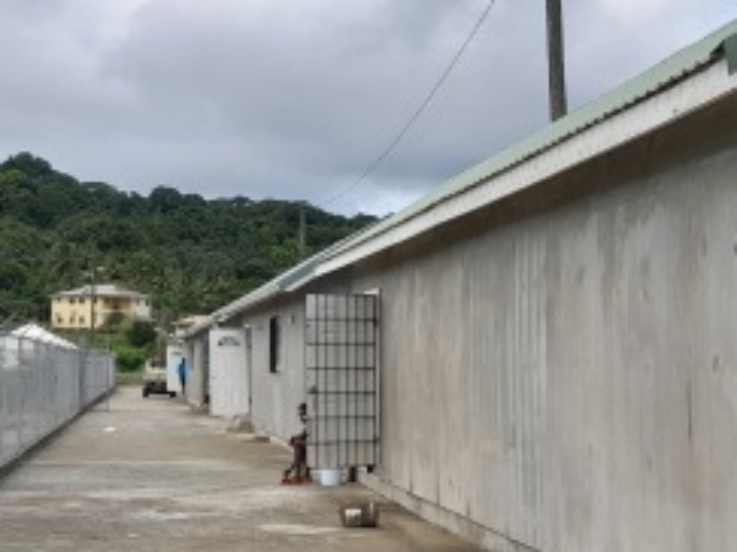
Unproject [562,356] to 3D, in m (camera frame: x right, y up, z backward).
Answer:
(1.27, -0.54, -9.26)

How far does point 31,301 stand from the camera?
205ft

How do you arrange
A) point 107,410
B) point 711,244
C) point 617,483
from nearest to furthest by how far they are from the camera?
point 711,244, point 617,483, point 107,410

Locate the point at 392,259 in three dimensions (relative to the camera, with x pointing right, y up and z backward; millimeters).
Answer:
(248, 166, -14889)

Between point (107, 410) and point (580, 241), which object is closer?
point (580, 241)

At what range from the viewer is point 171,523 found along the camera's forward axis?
12.6 metres

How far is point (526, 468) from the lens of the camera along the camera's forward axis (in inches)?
396

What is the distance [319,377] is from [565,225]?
20.9 feet

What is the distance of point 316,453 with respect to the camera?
1553 centimetres

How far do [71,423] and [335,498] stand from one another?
56.5ft

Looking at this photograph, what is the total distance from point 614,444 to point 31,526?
6.16 meters

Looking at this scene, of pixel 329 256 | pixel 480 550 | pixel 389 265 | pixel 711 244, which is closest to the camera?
pixel 711 244

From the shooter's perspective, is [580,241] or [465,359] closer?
[580,241]

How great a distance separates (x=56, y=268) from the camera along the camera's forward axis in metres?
76.2

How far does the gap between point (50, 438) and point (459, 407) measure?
1448 cm

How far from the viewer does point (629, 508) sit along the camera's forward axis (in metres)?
8.04

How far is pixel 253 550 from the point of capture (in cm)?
1091

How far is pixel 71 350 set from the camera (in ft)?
108

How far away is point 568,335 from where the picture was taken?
9149 mm

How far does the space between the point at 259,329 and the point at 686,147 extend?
2021 centimetres

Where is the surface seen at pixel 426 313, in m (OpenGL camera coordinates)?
(0.54, -0.37, -13.32)

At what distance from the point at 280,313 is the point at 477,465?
40.2 feet
